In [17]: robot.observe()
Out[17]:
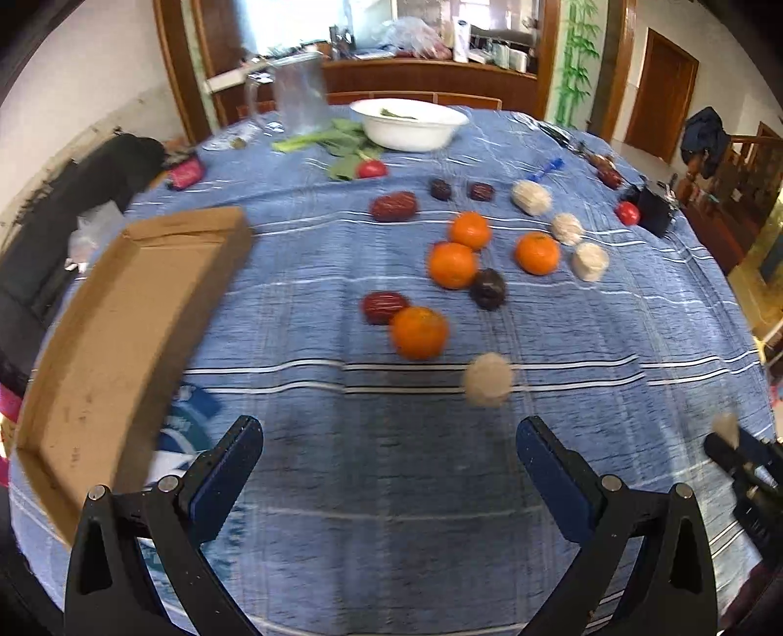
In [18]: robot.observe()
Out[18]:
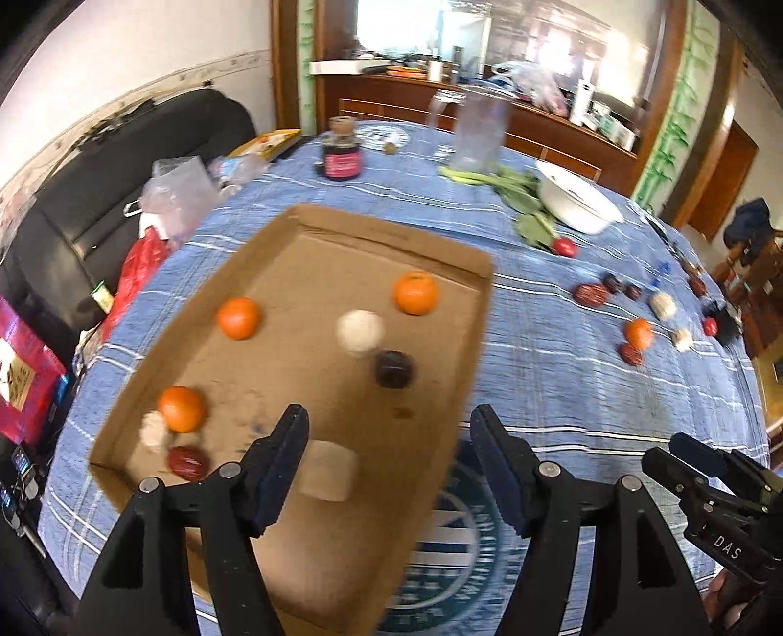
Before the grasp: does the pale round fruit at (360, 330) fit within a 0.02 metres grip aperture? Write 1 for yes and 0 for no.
0
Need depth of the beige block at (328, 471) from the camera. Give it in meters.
0.145 metres from the camera.
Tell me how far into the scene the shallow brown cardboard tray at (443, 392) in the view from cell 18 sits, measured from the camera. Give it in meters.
Approximately 0.204 metres.
